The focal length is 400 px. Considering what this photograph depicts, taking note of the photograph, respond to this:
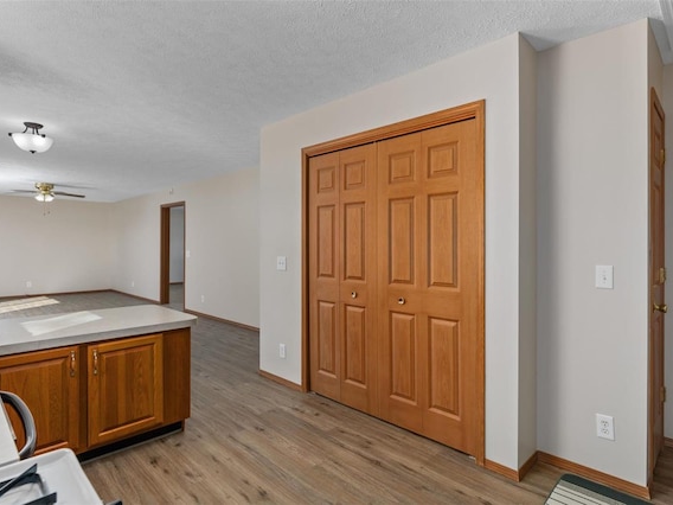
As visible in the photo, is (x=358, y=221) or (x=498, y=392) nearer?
(x=498, y=392)

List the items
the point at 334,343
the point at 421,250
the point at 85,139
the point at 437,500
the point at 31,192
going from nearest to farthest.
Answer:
the point at 437,500
the point at 421,250
the point at 334,343
the point at 85,139
the point at 31,192

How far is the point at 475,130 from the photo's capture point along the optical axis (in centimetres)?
234

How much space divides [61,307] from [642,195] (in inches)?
363

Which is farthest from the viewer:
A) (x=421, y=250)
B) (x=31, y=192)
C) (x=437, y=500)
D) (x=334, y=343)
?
(x=31, y=192)

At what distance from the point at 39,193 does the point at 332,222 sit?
622 centimetres

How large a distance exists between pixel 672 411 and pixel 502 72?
2.36 metres

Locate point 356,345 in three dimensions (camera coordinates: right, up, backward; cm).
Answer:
(16, -72, -306)

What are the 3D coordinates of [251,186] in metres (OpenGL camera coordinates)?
(-1.25, 0.98, -5.95)

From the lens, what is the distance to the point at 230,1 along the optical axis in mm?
1943

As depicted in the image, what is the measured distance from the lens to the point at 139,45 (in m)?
2.36

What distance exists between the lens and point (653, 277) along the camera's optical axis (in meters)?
2.10

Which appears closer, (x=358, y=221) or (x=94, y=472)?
(x=94, y=472)

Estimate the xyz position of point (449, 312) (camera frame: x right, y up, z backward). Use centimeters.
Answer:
(71, -38, -247)

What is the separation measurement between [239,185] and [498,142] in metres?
4.66

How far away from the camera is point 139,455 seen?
2.44 m

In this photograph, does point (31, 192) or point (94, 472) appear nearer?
point (94, 472)

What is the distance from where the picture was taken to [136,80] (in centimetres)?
285

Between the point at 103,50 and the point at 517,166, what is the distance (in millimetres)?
2508

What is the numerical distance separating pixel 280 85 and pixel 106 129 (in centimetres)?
219

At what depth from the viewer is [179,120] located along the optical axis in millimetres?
3741

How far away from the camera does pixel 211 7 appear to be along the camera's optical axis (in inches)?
78.4

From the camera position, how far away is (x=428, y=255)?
2583 mm
